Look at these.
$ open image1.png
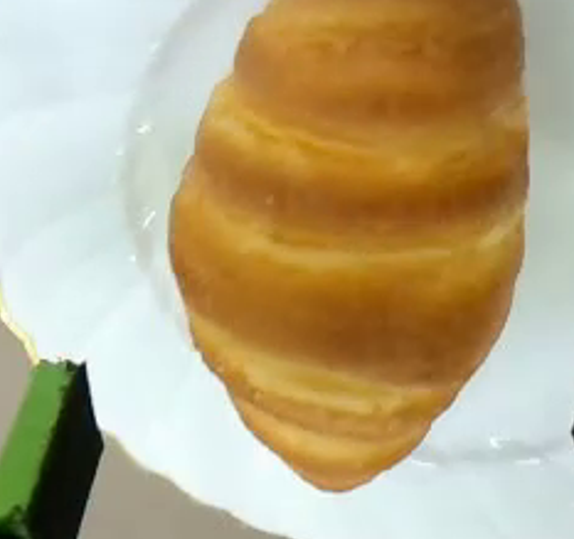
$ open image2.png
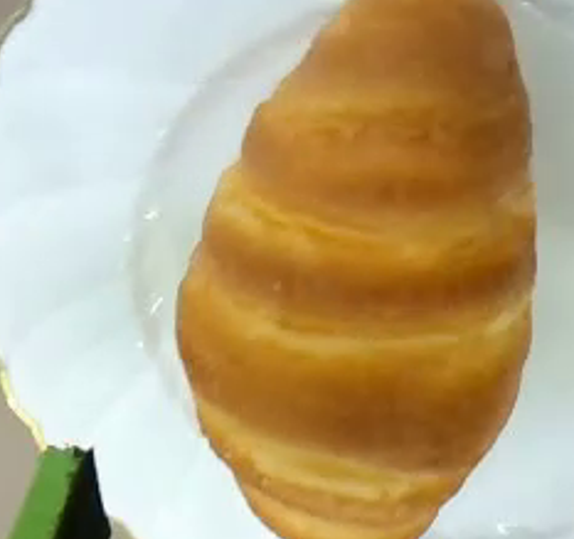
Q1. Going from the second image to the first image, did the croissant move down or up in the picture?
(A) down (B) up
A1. (B)

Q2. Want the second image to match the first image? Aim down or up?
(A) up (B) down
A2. (B)

